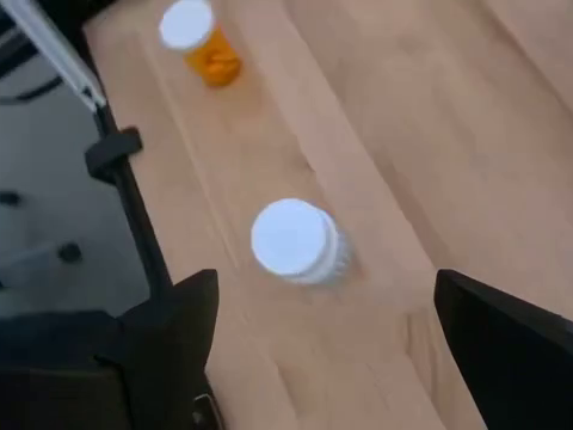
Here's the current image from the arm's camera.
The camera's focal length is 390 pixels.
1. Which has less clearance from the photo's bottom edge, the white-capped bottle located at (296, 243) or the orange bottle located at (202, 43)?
The white-capped bottle
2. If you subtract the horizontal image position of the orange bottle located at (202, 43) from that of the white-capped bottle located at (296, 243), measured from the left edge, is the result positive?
Yes
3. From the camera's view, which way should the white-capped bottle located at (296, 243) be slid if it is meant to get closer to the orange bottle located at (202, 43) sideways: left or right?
Left
